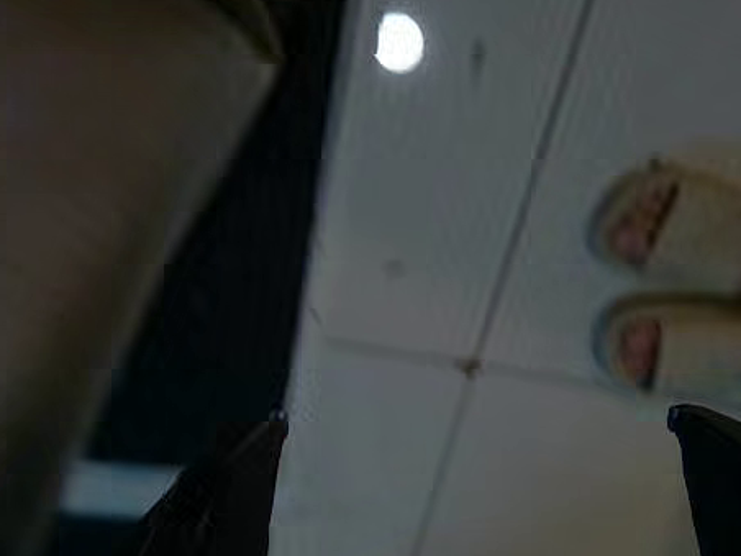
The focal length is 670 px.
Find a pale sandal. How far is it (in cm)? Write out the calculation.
Location: (709, 240)
Opposite edges: (659, 278), (699, 170)
Span in the image = sqrt((699 - 659)^2 + (278 - 170)^2) = 115 px
Real span ≈ 11.4 cm
Distance from the camera = focal length * real span / span in the image = 670 * 11.4 / 115 = 66.4 cm
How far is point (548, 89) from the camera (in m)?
0.619
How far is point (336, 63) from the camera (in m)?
0.562
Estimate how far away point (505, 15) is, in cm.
58.7
